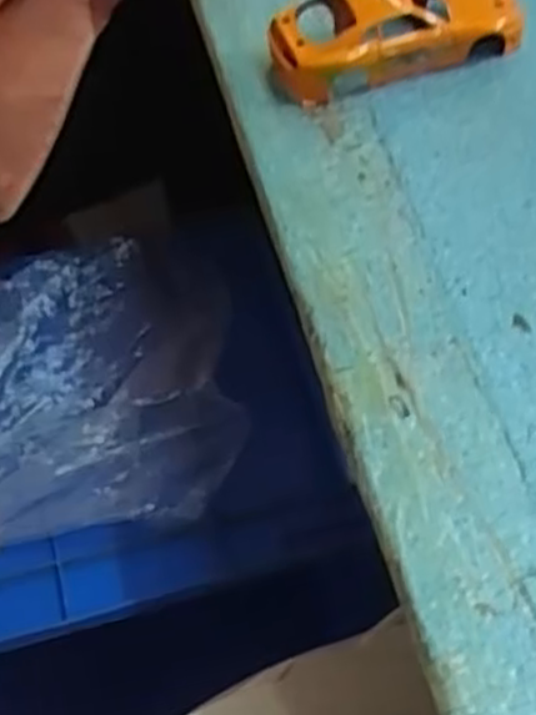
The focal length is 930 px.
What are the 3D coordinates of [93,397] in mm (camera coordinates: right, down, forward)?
(-122, 31, 667)

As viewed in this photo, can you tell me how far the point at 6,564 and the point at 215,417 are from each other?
170 mm

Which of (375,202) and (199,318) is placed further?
(199,318)

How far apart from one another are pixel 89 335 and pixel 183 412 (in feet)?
0.470

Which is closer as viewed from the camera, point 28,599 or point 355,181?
point 355,181

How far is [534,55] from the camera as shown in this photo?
20.34 inches

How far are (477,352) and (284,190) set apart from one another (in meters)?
0.129

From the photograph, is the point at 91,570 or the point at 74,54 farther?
the point at 74,54

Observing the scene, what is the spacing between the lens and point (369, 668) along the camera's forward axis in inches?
18.88

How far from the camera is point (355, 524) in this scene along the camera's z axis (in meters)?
0.582

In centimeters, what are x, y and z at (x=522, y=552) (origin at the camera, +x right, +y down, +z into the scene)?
(9.5, 7.2, 33.5)

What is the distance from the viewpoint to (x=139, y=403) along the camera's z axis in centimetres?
61.9

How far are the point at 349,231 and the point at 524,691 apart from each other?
0.738 ft

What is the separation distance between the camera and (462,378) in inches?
15.18

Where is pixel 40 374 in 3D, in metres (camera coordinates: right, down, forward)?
(-0.164, 0.016, 0.695)

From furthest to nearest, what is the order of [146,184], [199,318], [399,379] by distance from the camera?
[146,184] → [199,318] → [399,379]

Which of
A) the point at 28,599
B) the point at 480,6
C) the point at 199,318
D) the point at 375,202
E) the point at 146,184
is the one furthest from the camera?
the point at 146,184

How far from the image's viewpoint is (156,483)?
614 millimetres

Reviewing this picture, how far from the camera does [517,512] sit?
1.130ft

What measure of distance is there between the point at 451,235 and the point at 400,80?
4.21 inches

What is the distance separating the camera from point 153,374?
679 mm

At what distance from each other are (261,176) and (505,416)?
0.181 m

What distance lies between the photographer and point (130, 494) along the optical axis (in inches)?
24.11
